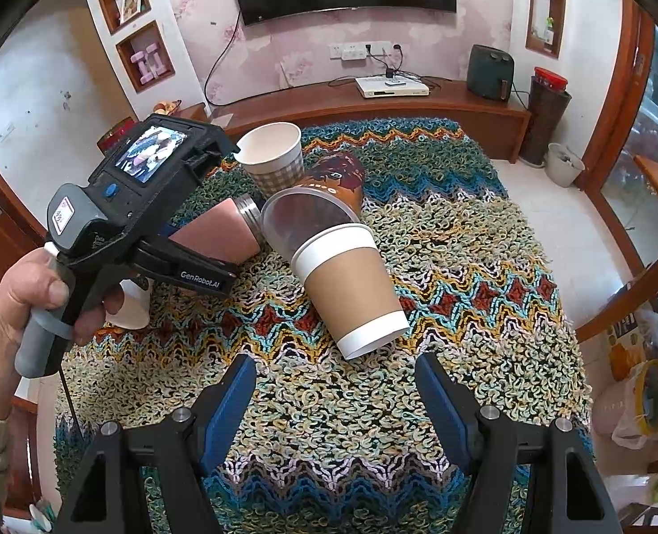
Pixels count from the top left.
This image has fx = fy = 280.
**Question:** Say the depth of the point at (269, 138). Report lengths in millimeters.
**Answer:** about 259 millimeters

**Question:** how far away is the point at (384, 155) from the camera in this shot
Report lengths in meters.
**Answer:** about 0.348 meters

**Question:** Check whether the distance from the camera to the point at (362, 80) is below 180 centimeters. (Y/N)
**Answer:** Y

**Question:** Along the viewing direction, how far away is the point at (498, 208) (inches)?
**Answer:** about 10.6 inches

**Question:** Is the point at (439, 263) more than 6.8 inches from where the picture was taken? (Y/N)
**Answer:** Y

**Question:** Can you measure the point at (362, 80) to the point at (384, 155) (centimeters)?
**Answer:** about 115.4 centimeters

